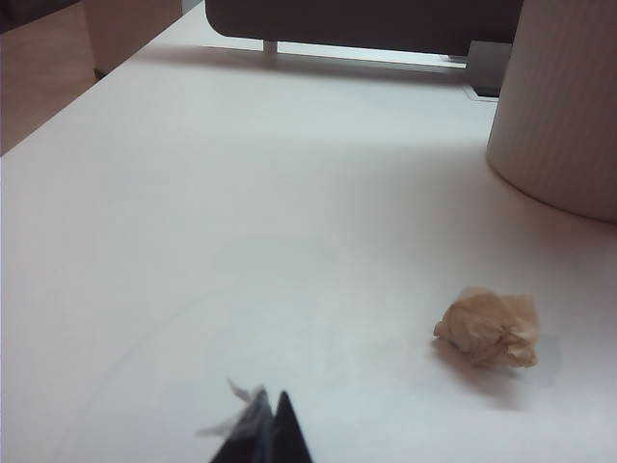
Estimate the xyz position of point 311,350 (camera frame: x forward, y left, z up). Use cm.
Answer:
(25.6, 0.3, -6.9)

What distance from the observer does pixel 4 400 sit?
0.219m

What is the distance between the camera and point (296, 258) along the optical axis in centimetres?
32.1

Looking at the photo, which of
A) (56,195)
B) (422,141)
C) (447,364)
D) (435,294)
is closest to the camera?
(447,364)

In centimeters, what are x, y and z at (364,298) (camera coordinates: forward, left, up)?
(29.3, -3.2, -4.4)

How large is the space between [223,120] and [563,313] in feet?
1.288

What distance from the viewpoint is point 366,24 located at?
0.697m

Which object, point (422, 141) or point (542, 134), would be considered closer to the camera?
point (542, 134)

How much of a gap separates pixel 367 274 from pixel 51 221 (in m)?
0.243

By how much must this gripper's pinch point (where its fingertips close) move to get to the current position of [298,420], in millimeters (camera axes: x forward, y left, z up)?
(127, 0, -57)

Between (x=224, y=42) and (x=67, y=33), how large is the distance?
3.144 m

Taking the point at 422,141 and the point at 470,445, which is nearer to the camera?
the point at 470,445

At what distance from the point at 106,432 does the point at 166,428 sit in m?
0.028

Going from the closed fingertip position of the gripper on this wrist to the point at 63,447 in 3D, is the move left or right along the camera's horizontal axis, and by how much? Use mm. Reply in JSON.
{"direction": "left", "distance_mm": 108}

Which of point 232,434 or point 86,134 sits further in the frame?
point 86,134

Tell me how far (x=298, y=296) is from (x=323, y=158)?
199 mm

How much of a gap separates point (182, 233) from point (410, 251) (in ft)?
0.574

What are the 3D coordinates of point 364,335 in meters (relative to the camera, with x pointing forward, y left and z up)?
(0.267, -0.029, -0.063)

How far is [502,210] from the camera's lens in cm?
39.1

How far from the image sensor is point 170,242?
1.071 ft

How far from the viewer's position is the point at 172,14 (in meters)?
1.811

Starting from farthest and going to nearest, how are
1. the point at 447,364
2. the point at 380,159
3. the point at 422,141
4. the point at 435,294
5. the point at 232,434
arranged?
the point at 422,141 > the point at 380,159 > the point at 435,294 > the point at 447,364 > the point at 232,434

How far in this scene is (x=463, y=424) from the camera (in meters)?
0.225

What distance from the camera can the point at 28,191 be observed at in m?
0.367

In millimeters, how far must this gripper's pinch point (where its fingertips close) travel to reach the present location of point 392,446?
144

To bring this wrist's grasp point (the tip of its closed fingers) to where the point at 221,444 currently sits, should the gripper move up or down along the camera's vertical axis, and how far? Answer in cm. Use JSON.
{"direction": "down", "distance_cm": 6.3}

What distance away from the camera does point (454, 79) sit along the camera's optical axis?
684 mm
